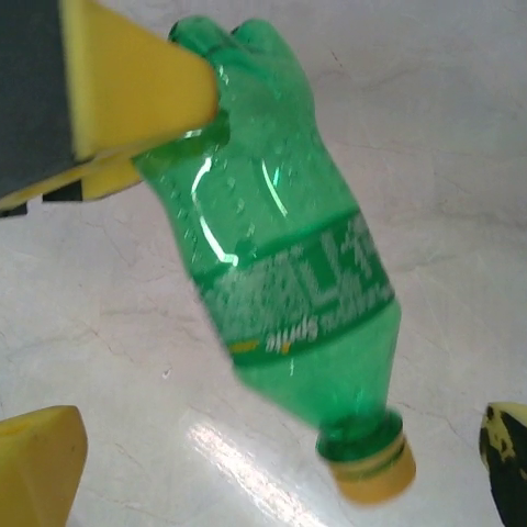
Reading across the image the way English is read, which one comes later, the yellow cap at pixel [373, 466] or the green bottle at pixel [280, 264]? the yellow cap
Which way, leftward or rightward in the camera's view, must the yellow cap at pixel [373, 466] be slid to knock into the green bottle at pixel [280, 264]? leftward
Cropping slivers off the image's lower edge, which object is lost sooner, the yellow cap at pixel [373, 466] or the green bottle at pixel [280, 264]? the yellow cap
